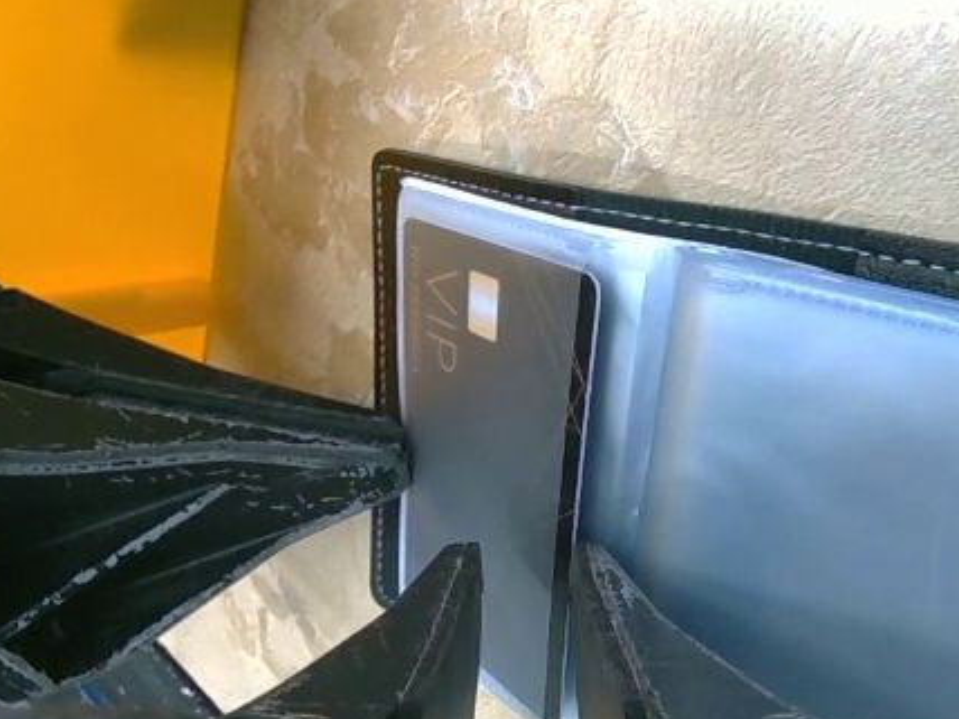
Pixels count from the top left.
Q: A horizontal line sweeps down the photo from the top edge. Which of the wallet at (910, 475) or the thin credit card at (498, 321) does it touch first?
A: the thin credit card
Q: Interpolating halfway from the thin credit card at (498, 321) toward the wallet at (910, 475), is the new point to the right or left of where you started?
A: right
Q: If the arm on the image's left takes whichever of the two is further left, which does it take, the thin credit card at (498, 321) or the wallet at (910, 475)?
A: the thin credit card
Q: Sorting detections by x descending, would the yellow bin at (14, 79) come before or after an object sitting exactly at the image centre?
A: after
